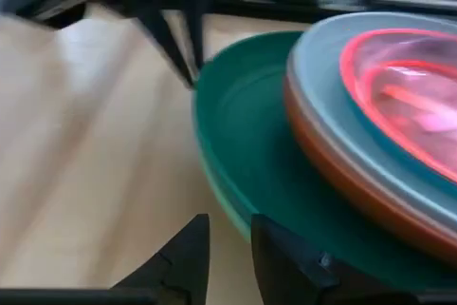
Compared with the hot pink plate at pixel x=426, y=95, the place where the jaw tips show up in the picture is lower.
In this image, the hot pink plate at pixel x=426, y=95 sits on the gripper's right.
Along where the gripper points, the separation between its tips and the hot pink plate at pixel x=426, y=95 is 81 mm.
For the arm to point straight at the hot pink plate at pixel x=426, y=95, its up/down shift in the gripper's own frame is 37 mm up.
